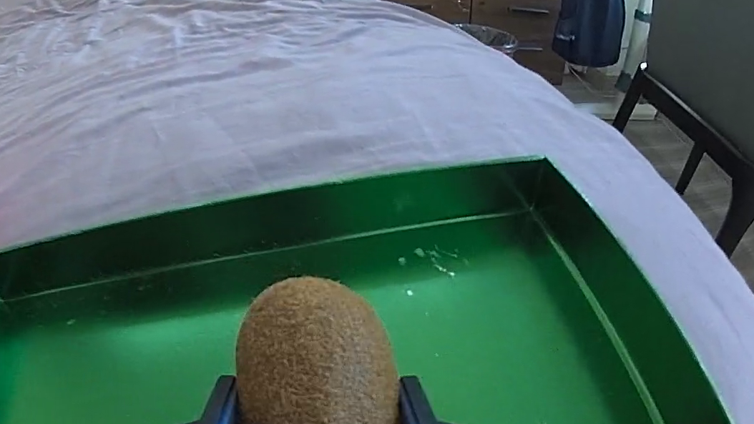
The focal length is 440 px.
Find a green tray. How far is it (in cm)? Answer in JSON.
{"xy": [534, 336], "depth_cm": 15.4}
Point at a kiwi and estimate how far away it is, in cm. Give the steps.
Location: (315, 372)
Edge pixels: (241, 416), (397, 402)
Size in the image = √((397 − 241)² + (416 − 402)²) = 157 px
Real size ≈ 3.7 cm
Distance from the camera = focal length × real size ÷ size in the image = 440 × 3.7 ÷ 157 = 10.4 cm
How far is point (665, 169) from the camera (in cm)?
109.2
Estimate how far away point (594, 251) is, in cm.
16.2
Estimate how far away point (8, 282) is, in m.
0.183
